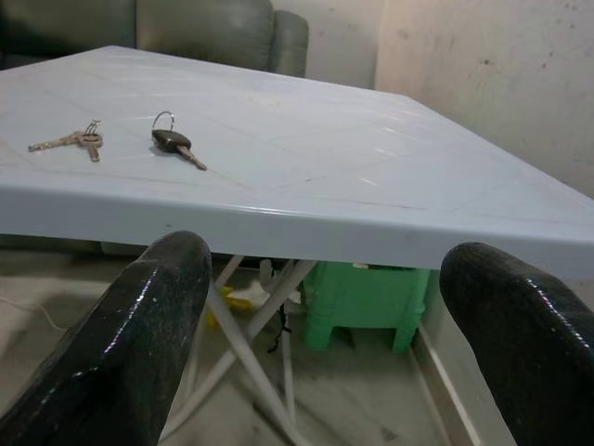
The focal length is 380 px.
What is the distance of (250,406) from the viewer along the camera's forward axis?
0.90 m

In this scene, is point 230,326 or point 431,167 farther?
point 230,326

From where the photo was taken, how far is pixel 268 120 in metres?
0.53

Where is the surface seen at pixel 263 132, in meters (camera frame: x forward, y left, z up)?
(0.478, 0.046, 0.112)

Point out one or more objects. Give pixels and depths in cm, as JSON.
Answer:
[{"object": "black-headed key", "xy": [175, 144], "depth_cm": 35.7}]

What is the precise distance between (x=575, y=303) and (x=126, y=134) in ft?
1.35

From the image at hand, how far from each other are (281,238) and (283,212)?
0.02m

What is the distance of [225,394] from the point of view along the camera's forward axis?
0.92 meters

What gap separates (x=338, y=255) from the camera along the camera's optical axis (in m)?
0.30

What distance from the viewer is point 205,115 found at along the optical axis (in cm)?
50.8

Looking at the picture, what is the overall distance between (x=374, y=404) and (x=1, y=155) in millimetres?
936

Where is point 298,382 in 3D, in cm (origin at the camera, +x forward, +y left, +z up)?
(96.9, 0.2, -41.6)

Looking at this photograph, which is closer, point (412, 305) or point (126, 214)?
point (126, 214)

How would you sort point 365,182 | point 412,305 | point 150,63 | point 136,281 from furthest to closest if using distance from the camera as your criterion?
point 412,305 → point 150,63 → point 365,182 → point 136,281

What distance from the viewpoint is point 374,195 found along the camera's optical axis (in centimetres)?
35.1

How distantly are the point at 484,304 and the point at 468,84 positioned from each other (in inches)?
42.80

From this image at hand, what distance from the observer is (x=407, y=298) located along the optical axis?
3.449ft

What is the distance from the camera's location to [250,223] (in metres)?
0.28
